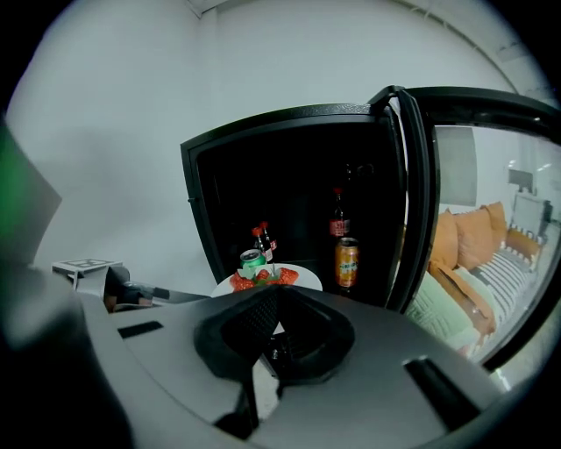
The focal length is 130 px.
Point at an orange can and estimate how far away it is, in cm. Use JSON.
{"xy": [347, 246], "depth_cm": 27.3}
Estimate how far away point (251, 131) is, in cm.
16.8
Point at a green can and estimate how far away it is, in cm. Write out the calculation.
Location: (252, 258)
Edge pixels: (240, 258), (264, 257)
Span in pixels = √((264 - 240)² + (258 - 257)²) = 24 px
Real span ≈ 5.4 cm
Depth = focal length · real span / span in pixels = 130 · 5.4 / 24 = 29.2 cm
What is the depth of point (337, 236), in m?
0.321
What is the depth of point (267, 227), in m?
0.406
